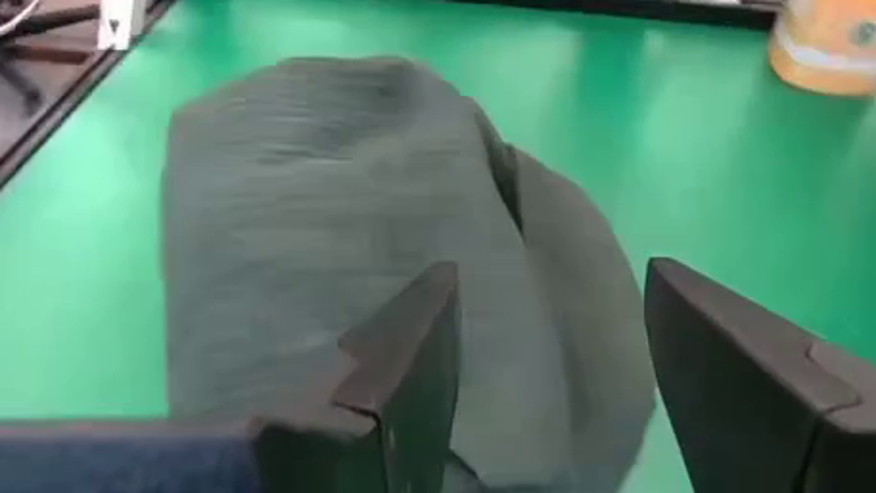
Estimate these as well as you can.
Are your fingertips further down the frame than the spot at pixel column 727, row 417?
No.
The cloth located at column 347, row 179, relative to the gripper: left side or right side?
Left for the cloth.
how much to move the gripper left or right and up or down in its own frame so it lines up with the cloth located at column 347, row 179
Shift 7 cm left and 3 cm down.
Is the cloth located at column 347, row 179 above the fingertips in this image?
Yes.
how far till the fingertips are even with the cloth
14 cm along the approach axis.
